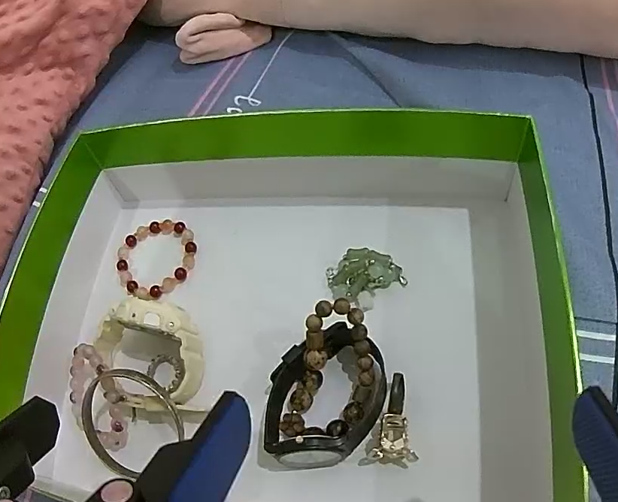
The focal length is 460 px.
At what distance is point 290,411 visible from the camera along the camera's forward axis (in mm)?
220

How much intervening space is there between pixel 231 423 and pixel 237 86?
0.338m

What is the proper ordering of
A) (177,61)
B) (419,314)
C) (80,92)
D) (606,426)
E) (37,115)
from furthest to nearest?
1. (177,61)
2. (80,92)
3. (37,115)
4. (419,314)
5. (606,426)

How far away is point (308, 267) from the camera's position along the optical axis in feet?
0.888

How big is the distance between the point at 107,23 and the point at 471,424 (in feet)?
1.447

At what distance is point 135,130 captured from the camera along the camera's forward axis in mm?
261

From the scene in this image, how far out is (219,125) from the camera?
9.94 inches

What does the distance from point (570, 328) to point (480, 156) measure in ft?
0.401

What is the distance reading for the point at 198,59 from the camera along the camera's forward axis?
1.330 feet

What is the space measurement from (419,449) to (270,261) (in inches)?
5.37

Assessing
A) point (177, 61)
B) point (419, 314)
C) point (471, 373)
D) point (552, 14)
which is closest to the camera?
point (471, 373)

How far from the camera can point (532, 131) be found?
206 mm

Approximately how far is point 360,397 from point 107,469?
15.4cm

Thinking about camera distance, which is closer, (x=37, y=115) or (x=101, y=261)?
(x=101, y=261)

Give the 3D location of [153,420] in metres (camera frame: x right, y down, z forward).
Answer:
(-0.091, 0.091, 0.237)

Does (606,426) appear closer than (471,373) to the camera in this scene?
Yes

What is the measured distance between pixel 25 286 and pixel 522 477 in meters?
0.279

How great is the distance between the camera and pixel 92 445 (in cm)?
21.6

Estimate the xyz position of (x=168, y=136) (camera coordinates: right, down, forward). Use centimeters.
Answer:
(-8.6, -6.7, 26.3)

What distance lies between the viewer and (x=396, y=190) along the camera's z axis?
27.6 centimetres

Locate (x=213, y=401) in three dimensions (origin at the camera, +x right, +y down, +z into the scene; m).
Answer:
(-0.054, 0.079, 0.238)

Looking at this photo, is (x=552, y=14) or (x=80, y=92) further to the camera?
(x=80, y=92)

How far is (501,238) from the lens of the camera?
25.4 centimetres
